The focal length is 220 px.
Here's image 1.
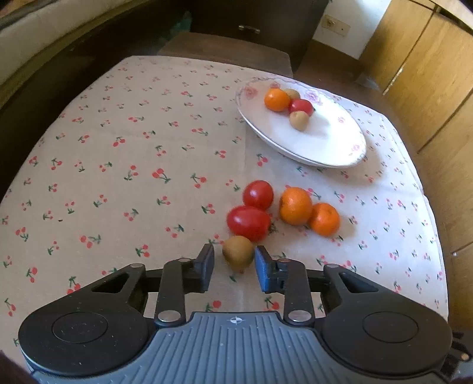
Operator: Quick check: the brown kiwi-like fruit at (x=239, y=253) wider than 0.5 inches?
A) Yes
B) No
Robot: A
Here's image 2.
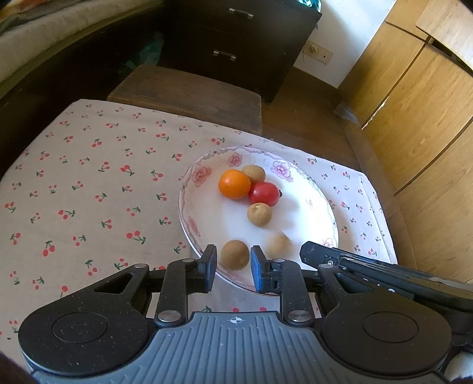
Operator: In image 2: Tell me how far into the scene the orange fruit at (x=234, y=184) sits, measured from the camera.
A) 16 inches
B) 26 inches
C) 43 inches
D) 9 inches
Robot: D
